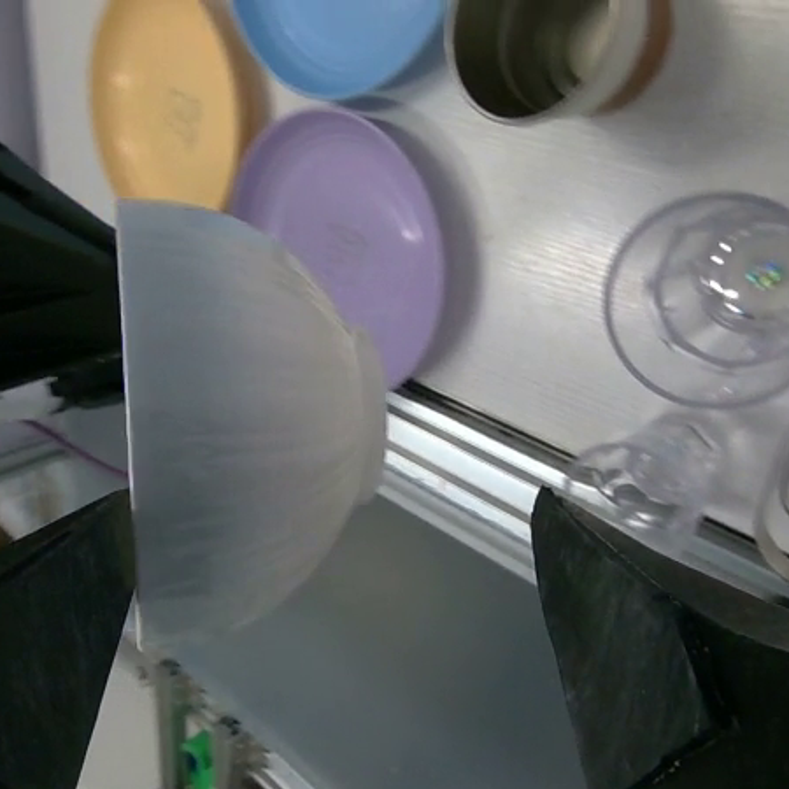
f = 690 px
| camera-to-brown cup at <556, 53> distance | 35.1 centimetres |
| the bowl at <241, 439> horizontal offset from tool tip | 1.8 centimetres to the left |
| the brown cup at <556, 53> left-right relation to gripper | right |
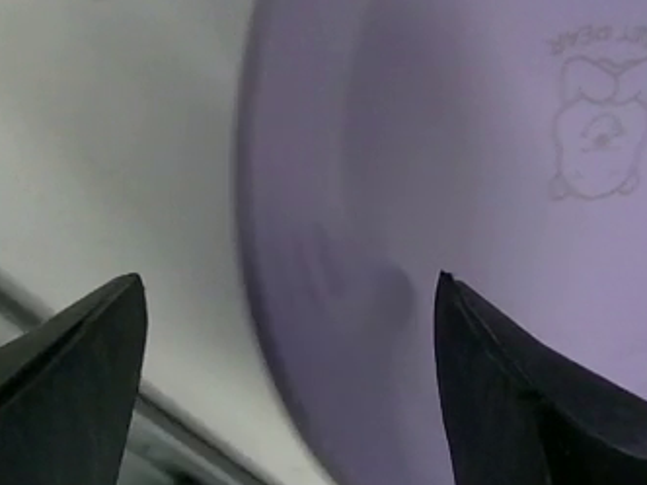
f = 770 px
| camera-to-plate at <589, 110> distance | 17.2 centimetres |
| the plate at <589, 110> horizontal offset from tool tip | 6.7 centimetres to the right |
